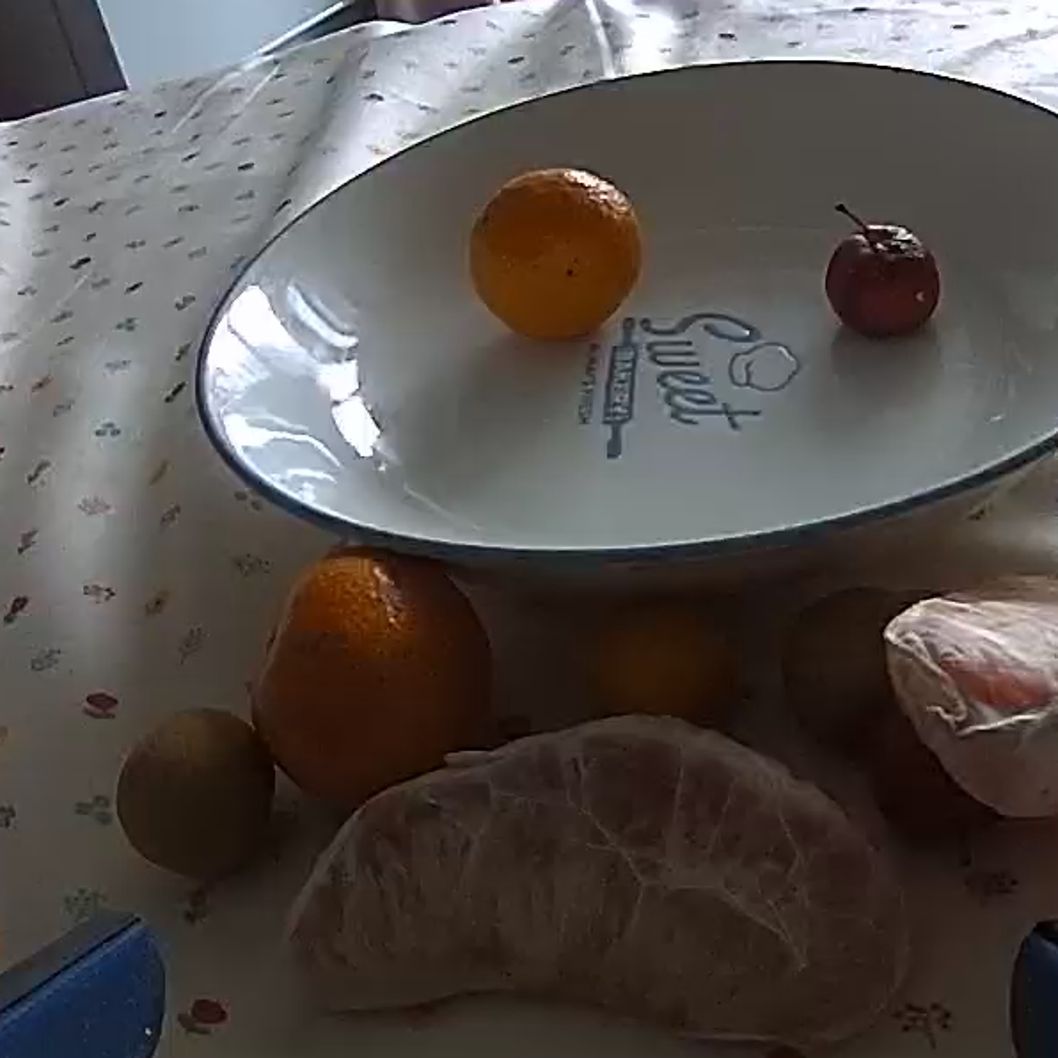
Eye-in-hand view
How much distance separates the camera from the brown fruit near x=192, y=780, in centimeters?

I'd estimate 20.2 centimeters.

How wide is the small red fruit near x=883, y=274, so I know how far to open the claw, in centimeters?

Close to 2.5 centimeters.

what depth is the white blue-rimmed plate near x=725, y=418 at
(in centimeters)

Roughly 27.0 centimeters from the viewpoint.

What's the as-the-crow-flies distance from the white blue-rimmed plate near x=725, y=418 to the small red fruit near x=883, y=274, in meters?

Somewhere around 0.048 meters.

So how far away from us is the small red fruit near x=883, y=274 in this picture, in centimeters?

The camera is 27.2 centimeters from the small red fruit near x=883, y=274.

